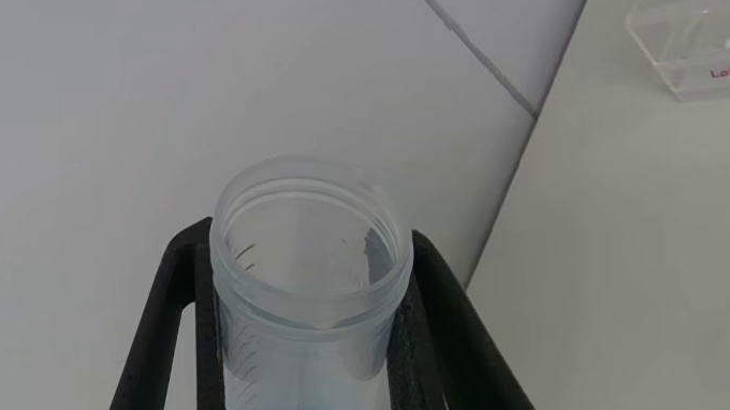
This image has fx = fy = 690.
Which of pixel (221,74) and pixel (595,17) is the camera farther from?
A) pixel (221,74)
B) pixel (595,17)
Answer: B
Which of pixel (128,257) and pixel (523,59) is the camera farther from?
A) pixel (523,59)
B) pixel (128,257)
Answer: A
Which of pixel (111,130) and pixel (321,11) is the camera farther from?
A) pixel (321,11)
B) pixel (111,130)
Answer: A
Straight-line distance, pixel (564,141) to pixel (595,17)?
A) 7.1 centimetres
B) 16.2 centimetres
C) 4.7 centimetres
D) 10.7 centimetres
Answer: D
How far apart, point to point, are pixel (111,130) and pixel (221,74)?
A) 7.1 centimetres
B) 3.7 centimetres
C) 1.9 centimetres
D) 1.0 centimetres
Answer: A
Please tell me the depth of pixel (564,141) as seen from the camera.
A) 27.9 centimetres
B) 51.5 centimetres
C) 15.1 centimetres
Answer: B
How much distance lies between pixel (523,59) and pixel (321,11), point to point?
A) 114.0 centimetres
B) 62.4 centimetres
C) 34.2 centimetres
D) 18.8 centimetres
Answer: D
